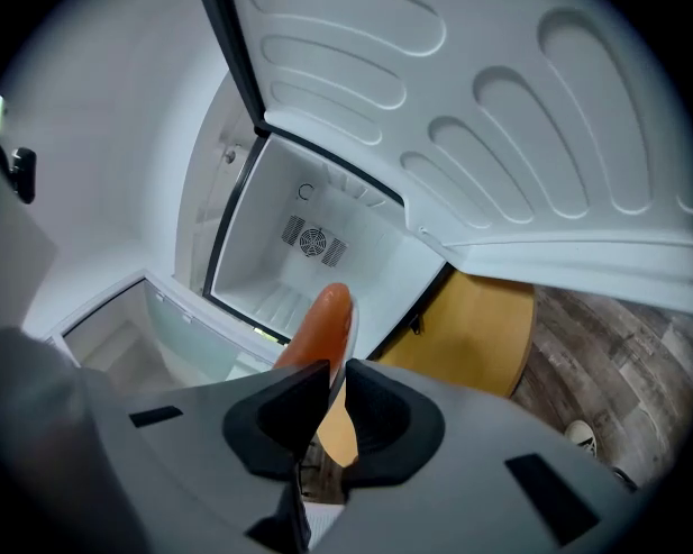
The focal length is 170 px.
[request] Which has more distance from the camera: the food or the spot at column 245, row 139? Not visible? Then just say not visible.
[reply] The spot at column 245, row 139, it's more distant.
